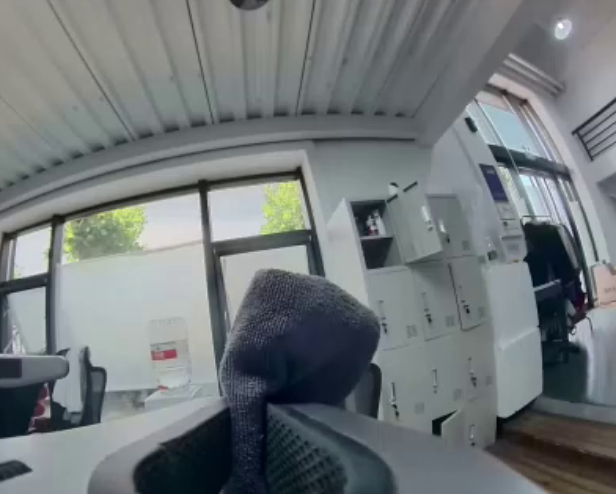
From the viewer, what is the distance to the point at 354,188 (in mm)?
2212

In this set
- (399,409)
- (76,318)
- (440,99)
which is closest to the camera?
(399,409)

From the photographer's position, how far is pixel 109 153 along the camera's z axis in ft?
5.660

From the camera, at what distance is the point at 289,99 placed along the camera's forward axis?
2.073 metres

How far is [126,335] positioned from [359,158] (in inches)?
109.94

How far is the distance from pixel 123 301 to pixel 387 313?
2.192 meters

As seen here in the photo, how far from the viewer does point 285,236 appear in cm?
222.5

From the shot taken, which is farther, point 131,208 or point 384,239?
point 131,208

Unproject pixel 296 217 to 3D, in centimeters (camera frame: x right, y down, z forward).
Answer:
(-11.2, -29.1, 241.2)

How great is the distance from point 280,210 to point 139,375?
209.9 cm

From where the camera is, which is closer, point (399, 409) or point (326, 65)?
point (399, 409)

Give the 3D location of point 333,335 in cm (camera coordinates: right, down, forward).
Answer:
(1.3, 3.9, 10.3)

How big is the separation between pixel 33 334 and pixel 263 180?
9.987 ft

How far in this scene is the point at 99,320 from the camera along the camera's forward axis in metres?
1.625

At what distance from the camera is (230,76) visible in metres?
1.657

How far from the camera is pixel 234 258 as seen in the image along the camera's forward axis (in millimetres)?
2167

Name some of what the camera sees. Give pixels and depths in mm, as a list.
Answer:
- grey cloth (282,323): 97 mm

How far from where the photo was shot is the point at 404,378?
1.280m
